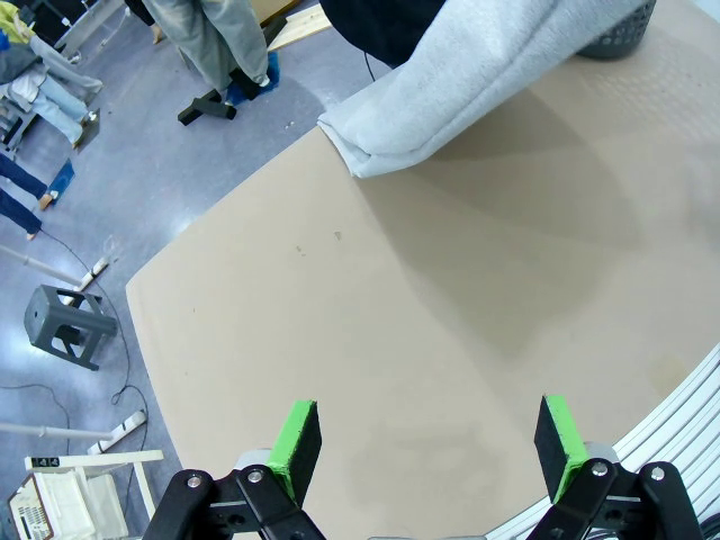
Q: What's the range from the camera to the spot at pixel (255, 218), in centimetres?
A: Around 58.9 cm.
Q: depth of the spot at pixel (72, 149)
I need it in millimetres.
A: That's 2640 mm.
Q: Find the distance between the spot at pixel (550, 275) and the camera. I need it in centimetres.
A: 42.8 cm or so.
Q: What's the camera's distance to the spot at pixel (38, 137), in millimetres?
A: Looks like 3129 mm.
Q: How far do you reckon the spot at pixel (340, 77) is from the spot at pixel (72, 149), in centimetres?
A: Around 241.2 cm, point to point.
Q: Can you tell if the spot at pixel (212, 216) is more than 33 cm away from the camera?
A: Yes
